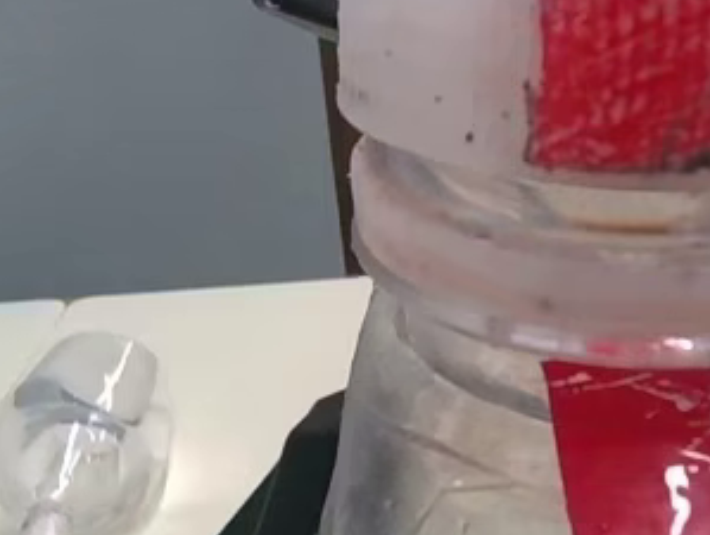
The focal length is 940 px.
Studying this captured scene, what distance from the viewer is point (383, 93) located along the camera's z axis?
0.201 ft

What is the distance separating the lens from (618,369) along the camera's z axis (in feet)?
0.193

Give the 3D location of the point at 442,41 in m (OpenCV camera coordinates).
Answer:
(0.005, -0.014, 0.058)

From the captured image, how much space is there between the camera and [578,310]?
57mm

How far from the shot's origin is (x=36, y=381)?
1.374 ft

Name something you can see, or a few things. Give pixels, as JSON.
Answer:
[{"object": "wine glass", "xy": [51, 517]}]

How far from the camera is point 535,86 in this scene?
0.056 m

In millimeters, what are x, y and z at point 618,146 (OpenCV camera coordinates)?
(16, -7, 55)

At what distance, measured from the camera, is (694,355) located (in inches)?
2.24

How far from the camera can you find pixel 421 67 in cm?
5.9

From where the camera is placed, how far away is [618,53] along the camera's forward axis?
0.179 feet
